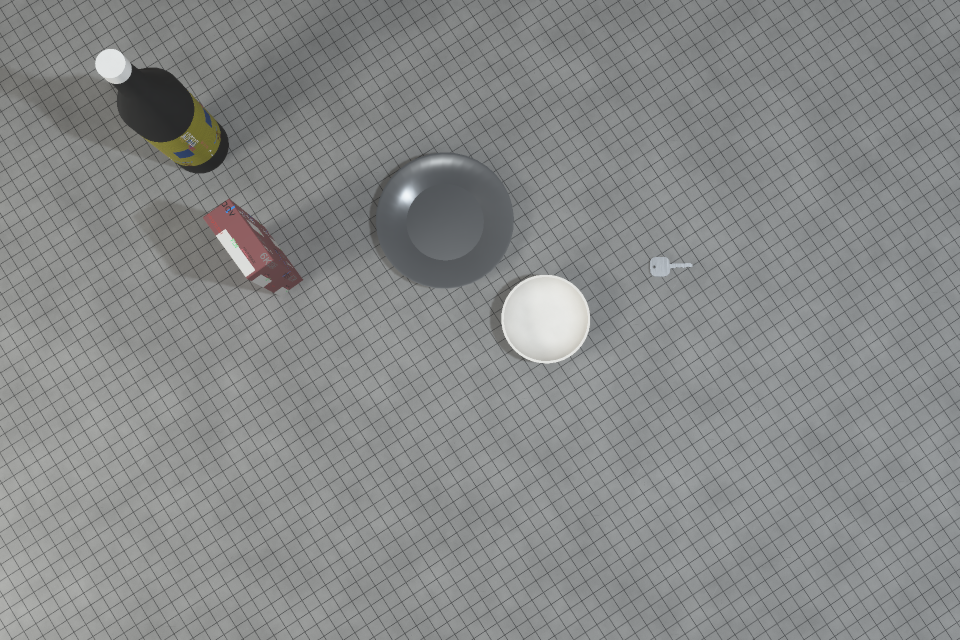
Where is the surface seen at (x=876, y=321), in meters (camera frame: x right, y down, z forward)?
(0.515, 0.002, 1.209)

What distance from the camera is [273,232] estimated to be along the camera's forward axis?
1216mm

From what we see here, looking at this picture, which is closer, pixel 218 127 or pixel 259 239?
pixel 259 239

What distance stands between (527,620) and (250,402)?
44.9cm

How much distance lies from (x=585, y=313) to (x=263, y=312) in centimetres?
41.6

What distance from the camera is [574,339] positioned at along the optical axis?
119.2cm

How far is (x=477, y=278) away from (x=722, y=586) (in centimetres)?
50.0

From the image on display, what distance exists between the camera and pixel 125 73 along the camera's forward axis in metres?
0.932

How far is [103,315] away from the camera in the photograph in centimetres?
120.6

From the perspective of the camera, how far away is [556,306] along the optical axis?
120.5 centimetres

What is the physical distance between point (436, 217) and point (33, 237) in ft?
1.728

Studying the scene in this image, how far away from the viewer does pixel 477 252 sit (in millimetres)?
1207

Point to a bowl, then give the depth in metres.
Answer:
[545, 319], 1.204 metres

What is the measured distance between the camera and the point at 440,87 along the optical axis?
4.046 ft

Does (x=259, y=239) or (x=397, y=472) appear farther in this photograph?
(x=397, y=472)

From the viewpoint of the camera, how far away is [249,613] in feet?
3.857

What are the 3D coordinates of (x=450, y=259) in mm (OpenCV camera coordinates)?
(-38, -79, 1210)

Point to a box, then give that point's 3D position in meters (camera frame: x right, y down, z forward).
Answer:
(252, 248), at (-0.253, -0.079, 1.035)
